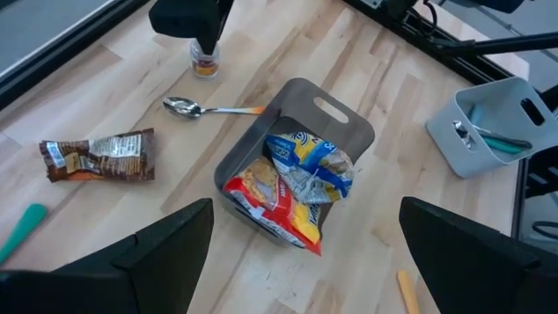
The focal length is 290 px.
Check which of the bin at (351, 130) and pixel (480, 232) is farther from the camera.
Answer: bin at (351, 130)
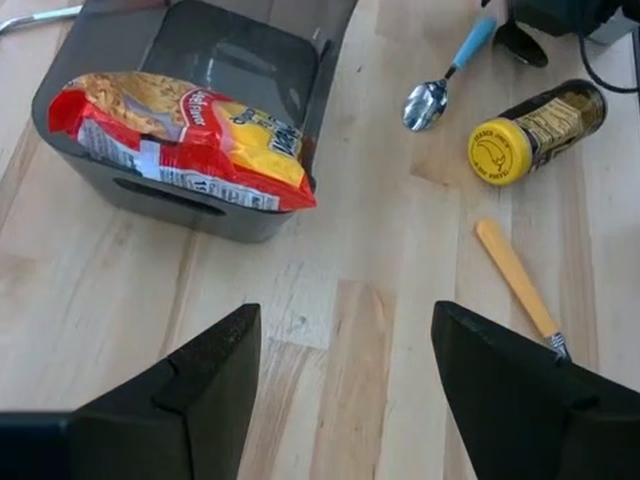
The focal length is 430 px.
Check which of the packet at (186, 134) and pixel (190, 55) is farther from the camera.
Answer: pixel (190, 55)
